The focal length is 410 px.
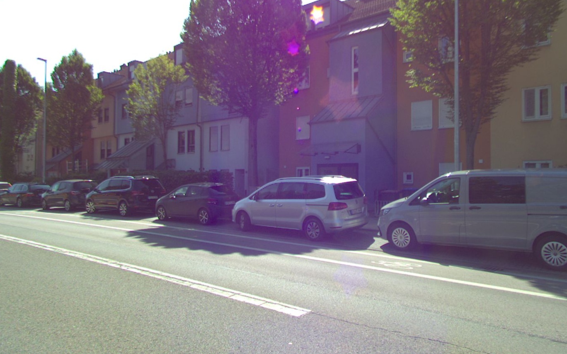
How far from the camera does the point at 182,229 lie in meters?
14.3

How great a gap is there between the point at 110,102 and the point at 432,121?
27.2 metres

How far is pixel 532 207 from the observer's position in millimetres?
7934

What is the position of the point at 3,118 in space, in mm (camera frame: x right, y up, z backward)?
(-24205, 4967, -36615)

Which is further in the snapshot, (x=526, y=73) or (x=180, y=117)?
(x=180, y=117)

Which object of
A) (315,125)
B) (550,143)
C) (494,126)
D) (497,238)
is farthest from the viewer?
(315,125)

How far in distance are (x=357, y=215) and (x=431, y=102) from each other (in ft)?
29.2

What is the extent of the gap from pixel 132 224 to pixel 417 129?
40.7 ft

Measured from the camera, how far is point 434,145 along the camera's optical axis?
17488 millimetres

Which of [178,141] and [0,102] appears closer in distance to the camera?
[178,141]

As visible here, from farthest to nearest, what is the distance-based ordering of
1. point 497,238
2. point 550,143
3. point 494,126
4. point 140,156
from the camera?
1. point 140,156
2. point 494,126
3. point 550,143
4. point 497,238

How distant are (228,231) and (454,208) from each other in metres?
7.48

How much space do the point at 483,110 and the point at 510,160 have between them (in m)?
2.89

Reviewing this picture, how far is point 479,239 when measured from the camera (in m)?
8.65

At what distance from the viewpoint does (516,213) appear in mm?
8135

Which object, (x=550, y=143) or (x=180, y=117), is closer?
(x=550, y=143)

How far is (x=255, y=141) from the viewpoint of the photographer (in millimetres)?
20381

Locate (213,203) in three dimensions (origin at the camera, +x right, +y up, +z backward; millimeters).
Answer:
(-2455, -922, -14706)

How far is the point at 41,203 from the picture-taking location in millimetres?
23457

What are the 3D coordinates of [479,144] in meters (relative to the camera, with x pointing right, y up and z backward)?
(6.70, 1.08, -13.82)

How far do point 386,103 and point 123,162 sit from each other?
18297 mm

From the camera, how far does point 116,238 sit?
1081 cm

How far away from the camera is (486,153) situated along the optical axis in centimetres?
1606
